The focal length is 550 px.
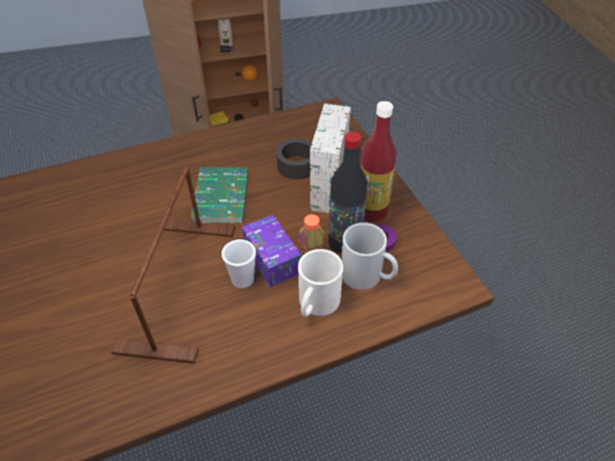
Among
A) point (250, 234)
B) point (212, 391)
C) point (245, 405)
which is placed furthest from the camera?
point (245, 405)

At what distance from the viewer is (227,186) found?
134.3 centimetres

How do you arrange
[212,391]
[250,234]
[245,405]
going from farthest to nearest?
[245,405]
[250,234]
[212,391]

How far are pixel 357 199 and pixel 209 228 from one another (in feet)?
1.20

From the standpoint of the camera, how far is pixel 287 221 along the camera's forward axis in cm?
129.0

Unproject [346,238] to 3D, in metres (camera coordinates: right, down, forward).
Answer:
(0.081, 0.017, 1.131)

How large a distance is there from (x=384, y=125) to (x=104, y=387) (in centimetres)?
73.3

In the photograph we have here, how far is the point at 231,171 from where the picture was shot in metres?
1.38

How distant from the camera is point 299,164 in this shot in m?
1.35

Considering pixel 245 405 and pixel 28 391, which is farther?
pixel 245 405

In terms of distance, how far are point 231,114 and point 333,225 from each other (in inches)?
66.33

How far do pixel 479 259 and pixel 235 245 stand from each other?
4.940 feet

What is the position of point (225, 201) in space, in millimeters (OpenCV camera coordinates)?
(-195, -70, 1310)

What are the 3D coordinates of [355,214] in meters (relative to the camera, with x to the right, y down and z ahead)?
(0.098, -0.033, 1.130)

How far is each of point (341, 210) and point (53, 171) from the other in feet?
2.53

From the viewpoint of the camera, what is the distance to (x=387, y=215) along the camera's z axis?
1.30 meters

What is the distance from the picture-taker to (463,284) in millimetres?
1166

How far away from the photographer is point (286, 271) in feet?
3.78

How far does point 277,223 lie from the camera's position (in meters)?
1.20

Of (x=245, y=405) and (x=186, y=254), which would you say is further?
(x=245, y=405)

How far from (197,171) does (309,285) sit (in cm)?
52.4

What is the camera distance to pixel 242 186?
1.34 m

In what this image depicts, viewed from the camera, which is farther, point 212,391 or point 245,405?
point 245,405
